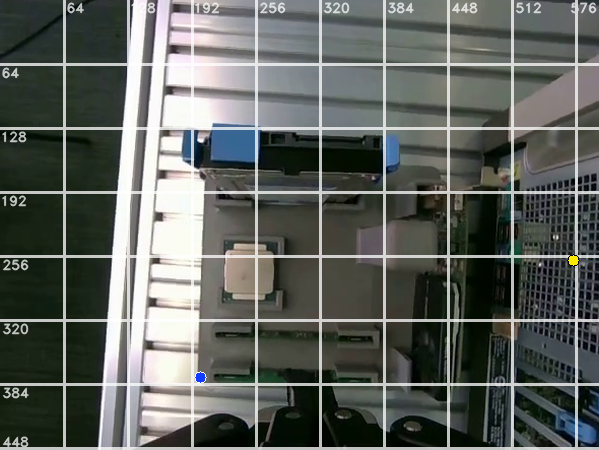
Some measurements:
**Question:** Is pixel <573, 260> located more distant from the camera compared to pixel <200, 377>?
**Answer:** No

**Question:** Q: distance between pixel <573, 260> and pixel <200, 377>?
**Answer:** Roughly 310 millimetres

